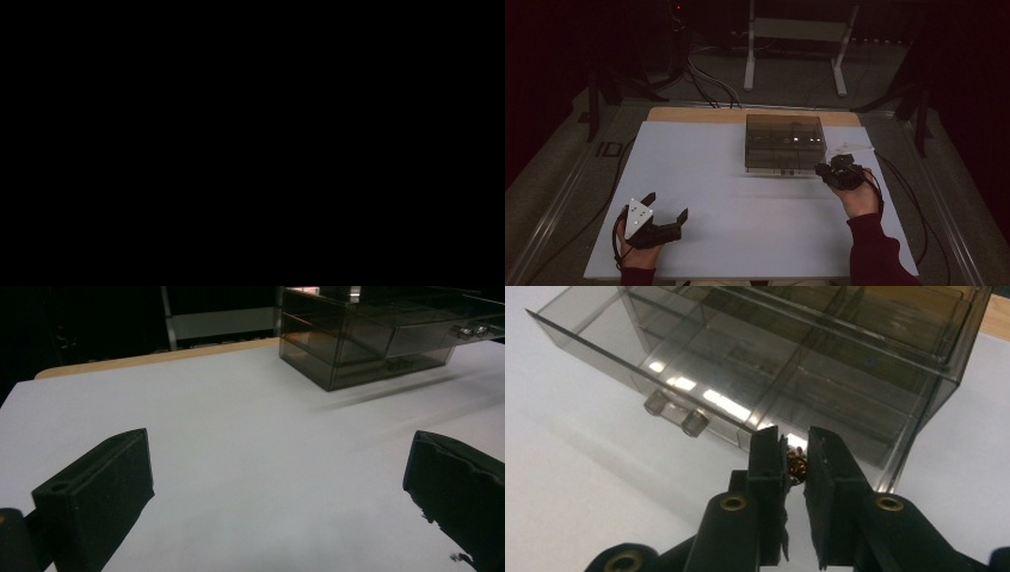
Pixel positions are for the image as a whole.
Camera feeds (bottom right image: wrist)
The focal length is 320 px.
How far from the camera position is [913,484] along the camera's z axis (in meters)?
0.229

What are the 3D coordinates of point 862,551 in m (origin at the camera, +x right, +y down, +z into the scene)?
(0.025, 0.029, 0.073)

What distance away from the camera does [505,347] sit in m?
0.312

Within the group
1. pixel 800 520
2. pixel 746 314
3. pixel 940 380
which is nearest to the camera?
pixel 940 380

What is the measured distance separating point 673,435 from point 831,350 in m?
0.143

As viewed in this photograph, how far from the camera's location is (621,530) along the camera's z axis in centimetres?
21.9

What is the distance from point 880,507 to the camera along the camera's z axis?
69mm

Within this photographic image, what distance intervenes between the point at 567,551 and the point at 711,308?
7.42 inches

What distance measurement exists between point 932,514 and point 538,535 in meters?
0.277

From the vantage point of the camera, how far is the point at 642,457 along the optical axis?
0.247 m

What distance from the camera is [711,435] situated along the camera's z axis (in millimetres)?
255

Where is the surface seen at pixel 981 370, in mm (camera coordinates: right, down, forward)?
(201, -53, 281)

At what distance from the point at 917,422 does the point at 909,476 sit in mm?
107

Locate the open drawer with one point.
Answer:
(694, 365)

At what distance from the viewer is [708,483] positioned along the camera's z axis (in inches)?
9.22

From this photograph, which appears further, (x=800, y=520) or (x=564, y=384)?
(x=564, y=384)

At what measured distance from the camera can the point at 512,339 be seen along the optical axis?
0.317 m

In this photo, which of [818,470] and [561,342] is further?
[561,342]
